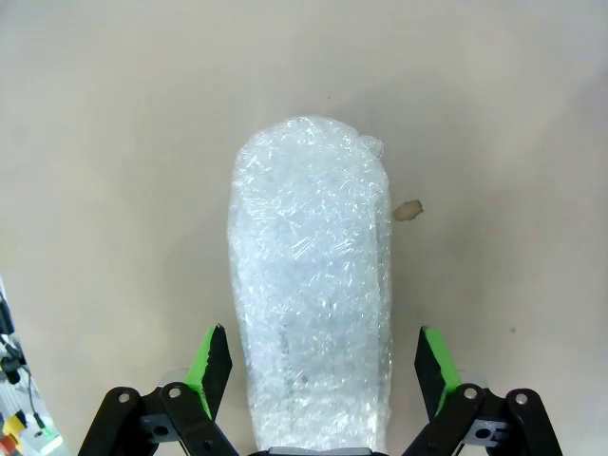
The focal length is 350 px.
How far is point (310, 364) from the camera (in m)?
0.112
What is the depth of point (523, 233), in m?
0.165
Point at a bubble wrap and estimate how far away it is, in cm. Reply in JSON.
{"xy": [309, 223], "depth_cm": 10.3}
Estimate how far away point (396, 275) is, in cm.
18.0
